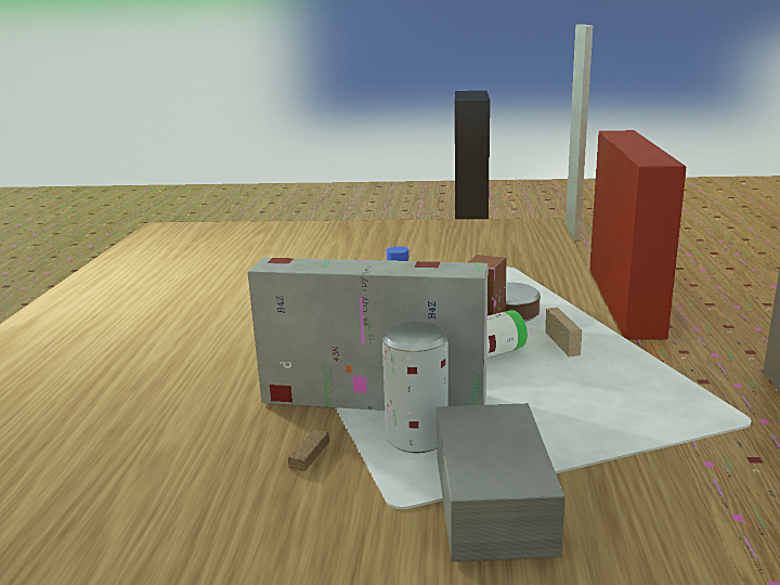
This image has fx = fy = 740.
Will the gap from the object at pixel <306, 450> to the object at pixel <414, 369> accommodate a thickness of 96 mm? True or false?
False.
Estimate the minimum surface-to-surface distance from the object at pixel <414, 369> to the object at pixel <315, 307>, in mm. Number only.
19
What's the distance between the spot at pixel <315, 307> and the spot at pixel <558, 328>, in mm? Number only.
350
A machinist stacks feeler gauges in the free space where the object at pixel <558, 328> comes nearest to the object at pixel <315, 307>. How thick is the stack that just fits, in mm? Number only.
151
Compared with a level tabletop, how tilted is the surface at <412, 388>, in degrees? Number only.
90
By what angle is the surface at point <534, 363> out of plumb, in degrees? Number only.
90
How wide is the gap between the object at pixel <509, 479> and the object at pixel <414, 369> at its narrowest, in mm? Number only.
11
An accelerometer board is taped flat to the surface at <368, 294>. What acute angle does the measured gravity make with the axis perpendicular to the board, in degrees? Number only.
90
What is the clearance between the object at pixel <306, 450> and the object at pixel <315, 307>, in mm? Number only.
64
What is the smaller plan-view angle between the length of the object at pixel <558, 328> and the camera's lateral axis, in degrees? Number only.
80
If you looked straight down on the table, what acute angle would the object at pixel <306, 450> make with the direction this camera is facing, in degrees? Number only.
22
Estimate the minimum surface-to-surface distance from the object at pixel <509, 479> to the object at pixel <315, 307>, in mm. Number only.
78
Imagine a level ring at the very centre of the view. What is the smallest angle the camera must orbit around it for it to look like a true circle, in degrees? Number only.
69
